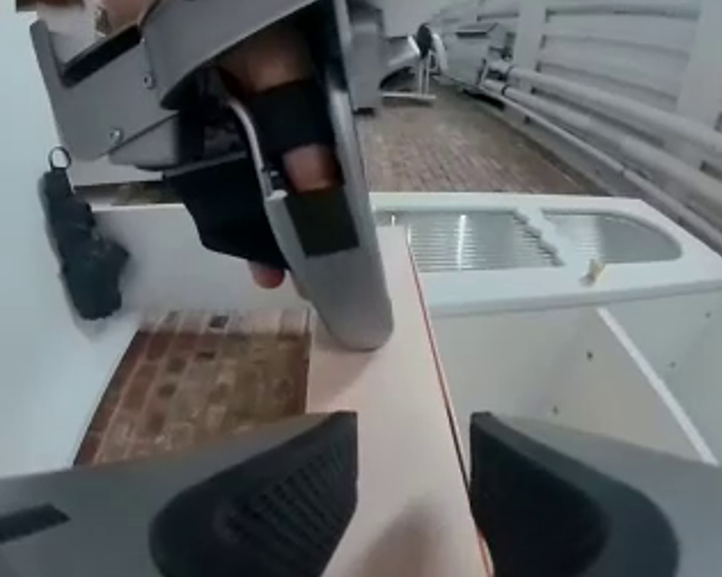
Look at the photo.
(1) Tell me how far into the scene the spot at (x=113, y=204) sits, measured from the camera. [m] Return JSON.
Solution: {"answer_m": 1.226}
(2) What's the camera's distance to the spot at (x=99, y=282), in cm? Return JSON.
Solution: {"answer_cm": 58.1}
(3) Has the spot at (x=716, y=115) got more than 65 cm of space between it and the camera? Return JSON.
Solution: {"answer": true}
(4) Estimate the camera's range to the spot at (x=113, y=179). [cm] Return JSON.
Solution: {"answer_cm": 113.7}
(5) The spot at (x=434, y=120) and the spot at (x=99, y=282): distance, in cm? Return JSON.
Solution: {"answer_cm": 239.7}
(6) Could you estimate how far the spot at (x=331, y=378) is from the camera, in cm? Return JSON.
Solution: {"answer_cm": 14.6}
